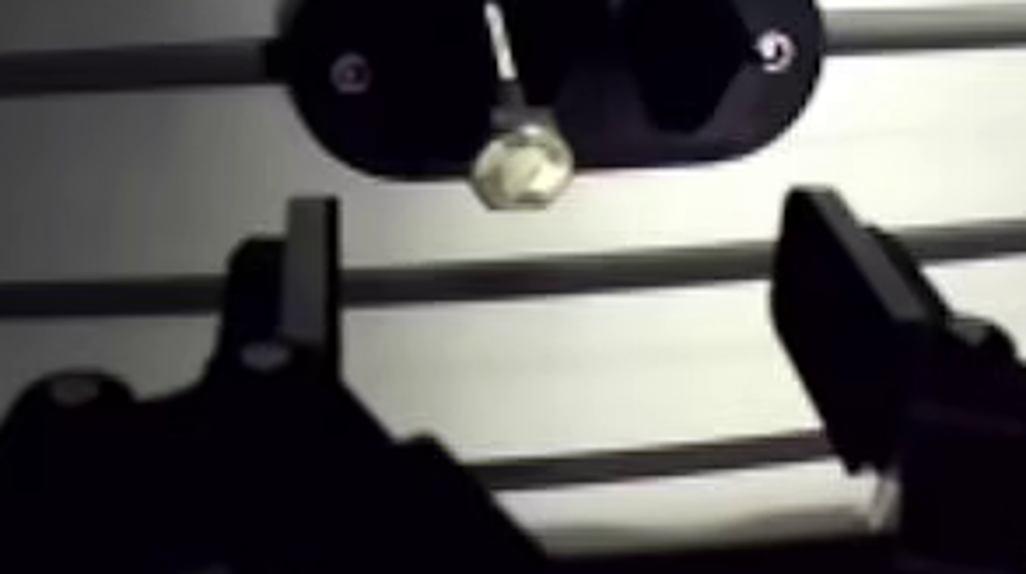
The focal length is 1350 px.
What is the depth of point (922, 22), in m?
0.265
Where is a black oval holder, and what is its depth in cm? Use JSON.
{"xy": [667, 29], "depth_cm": 23.5}
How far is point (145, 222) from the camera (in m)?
0.272
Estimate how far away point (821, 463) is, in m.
0.295
